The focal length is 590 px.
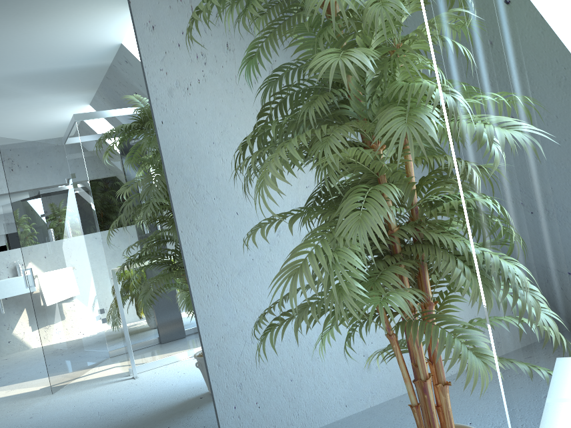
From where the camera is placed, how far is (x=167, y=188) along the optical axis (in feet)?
8.55

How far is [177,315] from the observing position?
258cm

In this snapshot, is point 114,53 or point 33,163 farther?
point 114,53

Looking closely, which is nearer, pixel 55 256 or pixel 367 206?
pixel 367 206

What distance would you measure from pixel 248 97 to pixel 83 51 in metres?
0.76

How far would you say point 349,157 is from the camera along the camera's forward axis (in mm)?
1620

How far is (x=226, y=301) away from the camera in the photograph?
2.66 meters

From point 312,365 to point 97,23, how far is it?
72.2 inches

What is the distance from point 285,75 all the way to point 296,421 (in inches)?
64.7

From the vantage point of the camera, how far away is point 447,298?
186 centimetres

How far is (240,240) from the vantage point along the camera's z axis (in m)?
2.72

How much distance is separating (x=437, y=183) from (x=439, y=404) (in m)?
0.69

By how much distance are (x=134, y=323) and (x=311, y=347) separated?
0.85 metres

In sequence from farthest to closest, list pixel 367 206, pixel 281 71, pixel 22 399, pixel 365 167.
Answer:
1. pixel 22 399
2. pixel 281 71
3. pixel 365 167
4. pixel 367 206

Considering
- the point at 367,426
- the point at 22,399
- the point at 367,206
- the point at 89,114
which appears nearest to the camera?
the point at 367,206

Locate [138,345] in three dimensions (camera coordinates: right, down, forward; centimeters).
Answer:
(-63, 56, 250)

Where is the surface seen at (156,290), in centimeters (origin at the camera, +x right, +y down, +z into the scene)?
(-56, 33, 255)

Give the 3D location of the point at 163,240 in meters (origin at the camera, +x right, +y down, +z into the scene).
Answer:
(-0.53, 0.12, 2.58)

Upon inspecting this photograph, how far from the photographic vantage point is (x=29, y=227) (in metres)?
2.35

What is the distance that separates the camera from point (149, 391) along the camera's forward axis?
2503 mm

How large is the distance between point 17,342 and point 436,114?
5.96 ft

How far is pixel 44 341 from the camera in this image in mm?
2340
